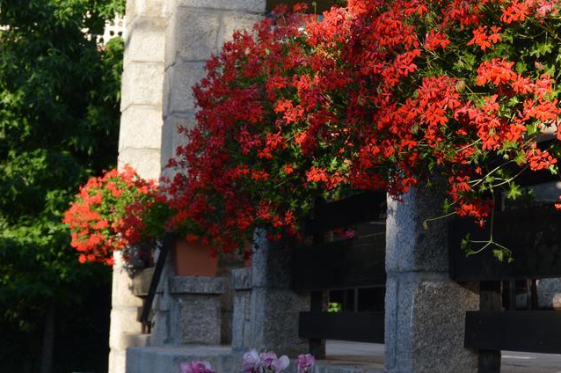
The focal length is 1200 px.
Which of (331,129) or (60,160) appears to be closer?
(331,129)

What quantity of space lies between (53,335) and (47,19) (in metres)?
4.26

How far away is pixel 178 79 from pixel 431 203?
5.14 m

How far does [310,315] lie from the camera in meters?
6.07

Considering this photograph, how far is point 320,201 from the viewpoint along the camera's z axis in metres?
6.03

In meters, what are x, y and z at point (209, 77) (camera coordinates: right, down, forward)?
(-0.38, -0.59, 6.51)

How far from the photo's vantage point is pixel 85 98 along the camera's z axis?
15851 mm

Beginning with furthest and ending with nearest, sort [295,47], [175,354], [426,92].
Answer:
[175,354] → [295,47] → [426,92]

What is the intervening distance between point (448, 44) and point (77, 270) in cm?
1200

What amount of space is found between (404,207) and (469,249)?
0.43 meters

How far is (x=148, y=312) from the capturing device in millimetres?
10475

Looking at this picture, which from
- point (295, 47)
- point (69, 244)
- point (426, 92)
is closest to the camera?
point (426, 92)

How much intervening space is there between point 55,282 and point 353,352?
8.40 meters

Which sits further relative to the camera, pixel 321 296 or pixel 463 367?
pixel 321 296

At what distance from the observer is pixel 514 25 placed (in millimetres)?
3603

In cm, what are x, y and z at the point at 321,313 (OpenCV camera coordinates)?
(20, 62, 592)

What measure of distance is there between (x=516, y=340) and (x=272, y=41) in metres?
2.57

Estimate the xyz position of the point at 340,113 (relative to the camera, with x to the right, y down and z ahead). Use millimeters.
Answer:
(215, -259, 4293)

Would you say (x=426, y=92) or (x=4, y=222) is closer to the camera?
(x=426, y=92)

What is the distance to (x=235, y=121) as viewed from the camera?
226 inches

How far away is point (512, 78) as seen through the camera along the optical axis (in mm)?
3515

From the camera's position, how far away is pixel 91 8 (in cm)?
1579

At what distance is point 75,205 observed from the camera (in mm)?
11205
